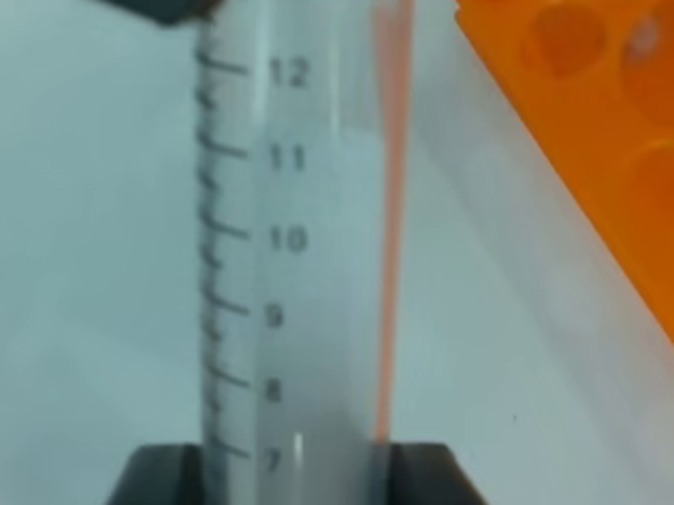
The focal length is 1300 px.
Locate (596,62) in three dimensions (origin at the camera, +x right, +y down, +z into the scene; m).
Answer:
(0.049, -0.036, 0.249)

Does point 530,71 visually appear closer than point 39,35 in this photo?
Yes

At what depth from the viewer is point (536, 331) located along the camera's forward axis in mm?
281

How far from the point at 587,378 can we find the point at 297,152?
190mm

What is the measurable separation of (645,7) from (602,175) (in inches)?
1.30

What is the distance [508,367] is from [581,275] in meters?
0.03

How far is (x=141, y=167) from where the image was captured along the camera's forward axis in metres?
0.30

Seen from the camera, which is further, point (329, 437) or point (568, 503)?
point (568, 503)

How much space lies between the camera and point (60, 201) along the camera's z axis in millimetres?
308

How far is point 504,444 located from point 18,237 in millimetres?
124

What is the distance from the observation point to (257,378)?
10.2 cm

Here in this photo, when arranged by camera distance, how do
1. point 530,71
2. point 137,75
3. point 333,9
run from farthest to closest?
point 137,75 > point 530,71 > point 333,9

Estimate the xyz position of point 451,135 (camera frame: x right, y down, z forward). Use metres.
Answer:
(0.026, -0.027, 0.297)

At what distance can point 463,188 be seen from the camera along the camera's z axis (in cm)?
29.3

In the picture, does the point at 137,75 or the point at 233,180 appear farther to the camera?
the point at 137,75

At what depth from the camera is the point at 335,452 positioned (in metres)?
0.10

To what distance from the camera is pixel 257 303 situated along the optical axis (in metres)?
0.10

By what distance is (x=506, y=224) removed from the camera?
0.29 meters

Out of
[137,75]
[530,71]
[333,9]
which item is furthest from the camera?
[137,75]

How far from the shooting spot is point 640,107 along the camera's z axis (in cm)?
25.5

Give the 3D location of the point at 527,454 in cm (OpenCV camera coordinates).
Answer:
(4.0, 4.2, 27.7)
